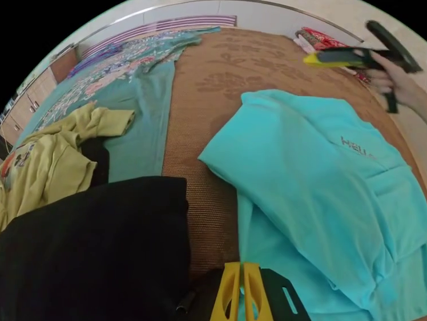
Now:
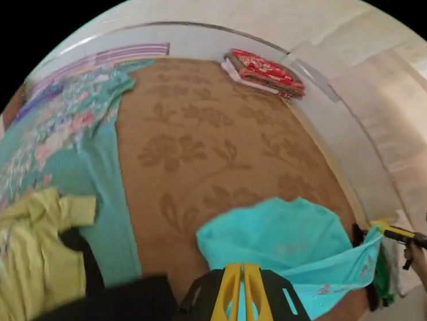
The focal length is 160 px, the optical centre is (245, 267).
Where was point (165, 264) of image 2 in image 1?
[195, 186]
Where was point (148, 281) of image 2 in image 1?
[151, 183]
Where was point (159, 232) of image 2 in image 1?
[199, 148]
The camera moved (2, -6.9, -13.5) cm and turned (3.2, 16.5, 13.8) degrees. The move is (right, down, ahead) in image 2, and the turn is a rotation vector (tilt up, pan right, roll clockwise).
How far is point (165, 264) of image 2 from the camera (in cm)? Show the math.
In image 1: (195, 186)
Lens distortion: too large to triangulate
Depth ≈ 30.5 cm
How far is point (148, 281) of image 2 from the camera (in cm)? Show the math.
In image 1: (151, 183)
Lens distortion: too large to triangulate
Depth ≈ 23.0 cm
